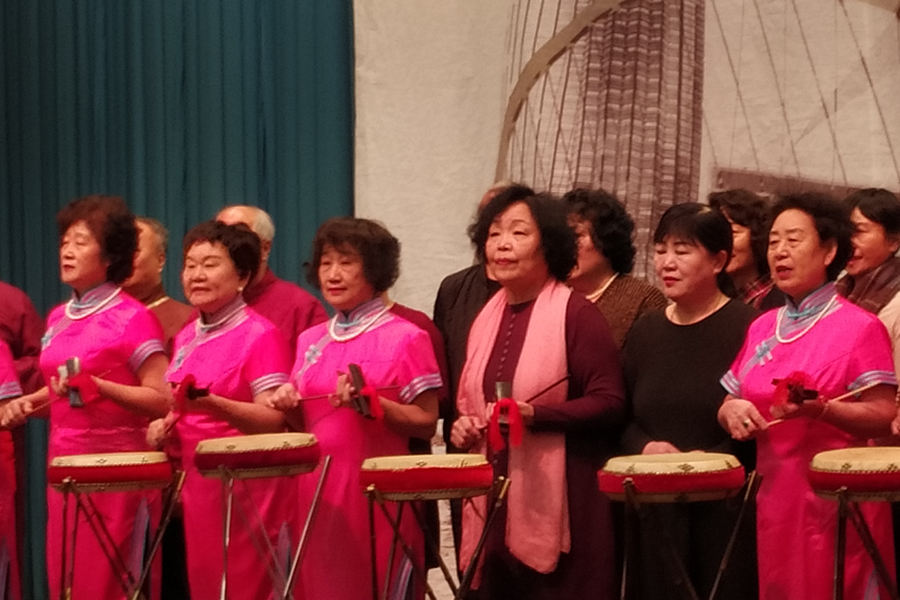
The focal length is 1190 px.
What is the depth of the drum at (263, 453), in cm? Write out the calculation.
Edge pixels: (194, 460), (318, 451)
Real span ≈ 32.2 cm
Apparent span = sqrt((318 - 194)^2 + (460 - 451)^2) = 124 px
Distance = focal length * real span / apparent span = 1190 * 32.2 / 124 = 309.0 cm
